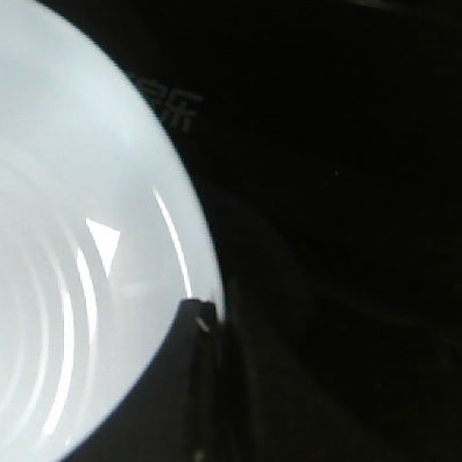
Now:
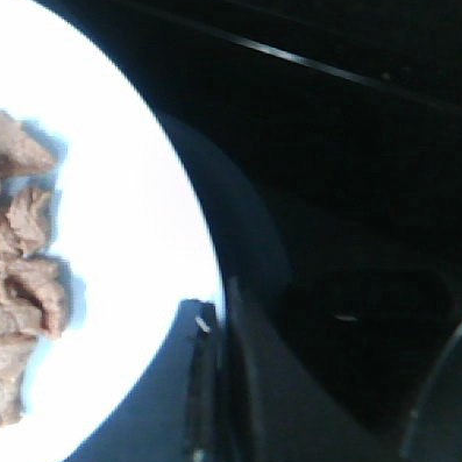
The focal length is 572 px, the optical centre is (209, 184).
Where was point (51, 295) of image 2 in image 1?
out of view
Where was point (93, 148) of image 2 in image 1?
out of view
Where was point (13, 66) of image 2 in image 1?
out of view
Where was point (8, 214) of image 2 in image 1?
out of view
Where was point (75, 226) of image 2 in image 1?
out of view
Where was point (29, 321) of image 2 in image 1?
out of view
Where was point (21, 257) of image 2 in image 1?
out of view
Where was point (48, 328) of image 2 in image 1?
out of view
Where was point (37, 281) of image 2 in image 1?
out of view
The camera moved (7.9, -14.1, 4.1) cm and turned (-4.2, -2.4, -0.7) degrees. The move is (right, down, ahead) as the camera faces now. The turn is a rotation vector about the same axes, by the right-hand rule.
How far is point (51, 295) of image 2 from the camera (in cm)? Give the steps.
Same point in image 1: out of view, so can't triangulate
Depth: about 13.9 cm
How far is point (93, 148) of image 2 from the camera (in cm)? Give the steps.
Same point in image 1: out of view, so can't triangulate
Depth: about 13.4 cm
